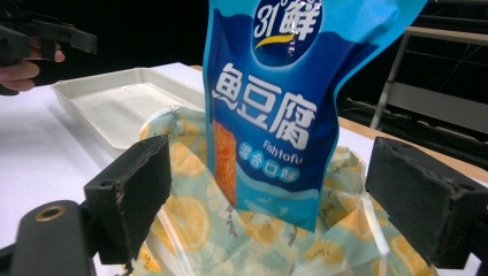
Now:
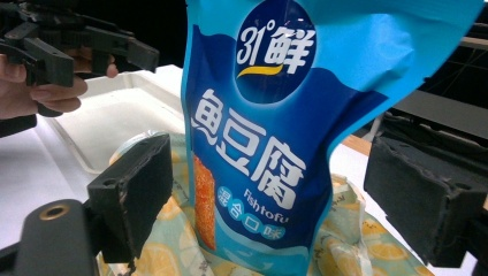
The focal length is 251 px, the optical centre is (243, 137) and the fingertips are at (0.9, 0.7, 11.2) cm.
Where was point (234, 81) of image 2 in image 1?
[252, 52]
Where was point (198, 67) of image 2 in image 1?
[218, 46]
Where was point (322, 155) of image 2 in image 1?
[330, 98]
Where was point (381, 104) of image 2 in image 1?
[374, 51]
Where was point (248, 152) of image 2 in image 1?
[266, 109]
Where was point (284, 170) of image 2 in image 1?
[298, 115]
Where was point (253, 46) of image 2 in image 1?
[269, 21]
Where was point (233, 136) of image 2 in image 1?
[252, 97]
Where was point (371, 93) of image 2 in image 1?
[366, 45]
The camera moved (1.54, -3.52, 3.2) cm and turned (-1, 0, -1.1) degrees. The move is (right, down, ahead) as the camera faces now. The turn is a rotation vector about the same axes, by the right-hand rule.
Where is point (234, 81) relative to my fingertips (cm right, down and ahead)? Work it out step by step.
Match in image 1: (252, 52)
Lens distortion: small
With the camera's turn undone = (252, 52) rotated by (1, 0, 1.1) degrees = (254, 47)
Disparity in y = 47 - 81 = -34 px
Pixels from centre = 47 - 137 = -90 px
Depth = (focal length * move down - pixels from centre * move ahead) / disparity = (251 * (-3.52) - (-90) * 3.2) / (-34) = (-883.52 - (-288)) / (-34) = -595.52 / (-34) = 17.5 cm
Right of the camera = (x - centre x) * depth / focal length = (234 - 243) * 17.5 / 251 = -0.6 cm
Down from the camera = (y - centre y) * depth / focal length = (81 - 137) * 17.5 / 251 = -3.9 cm
Offset = (right, down, depth) - fingertips = (-0.6, -3.9, 17.5) - (0.9, 0.7, 11.2) = (-1.5, -4.6, 6.3) cm
Between the fingers? no
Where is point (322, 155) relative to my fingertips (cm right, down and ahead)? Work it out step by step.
Match in image 1: (330, 98)
Lens distortion: small
With the camera's turn undone = (330, 98) rotated by (1, 0, 1.1) degrees = (331, 95)
Disparity in y = 95 - 155 = -60 px
Pixels from centre = 95 - 137 = -42 px
Depth = (focal length * move down - pixels from centre * move ahead) / disparity = (251 * (-3.52) - (-42) * 3.2) / (-60) = (-883.52 - (-134.4)) / (-60) = -749.12 / (-60) = 12.5 cm
Right of the camera = (x - centre x) * depth / focal length = (322 - 243) * 12.5 / 251 = 3.9 cm
Down from the camera = (y - centre y) * depth / focal length = (155 - 137) * 12.5 / 251 = 0.9 cm
Offset = (right, down, depth) - fingertips = (3.9, 0.9, 12.5) - (0.9, 0.7, 11.2) = (3.0, 0.2, 1.3) cm
Between the fingers? maybe
